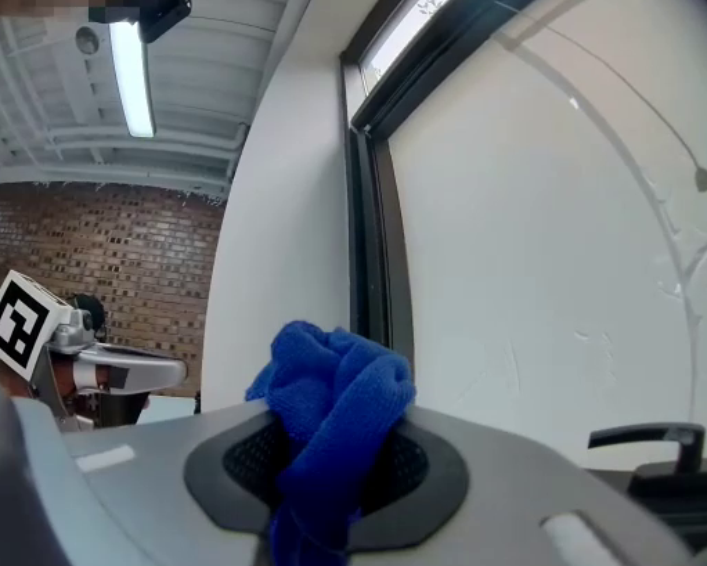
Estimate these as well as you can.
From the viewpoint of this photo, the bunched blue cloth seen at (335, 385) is 8.1 cm away.
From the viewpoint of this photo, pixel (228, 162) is 155.2 cm away.
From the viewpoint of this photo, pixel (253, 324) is 33.3 cm away.
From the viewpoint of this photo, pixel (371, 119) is 48.6 cm away.
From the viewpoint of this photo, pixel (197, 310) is 137.3 cm away.
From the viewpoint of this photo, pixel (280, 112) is 50.2 cm away.
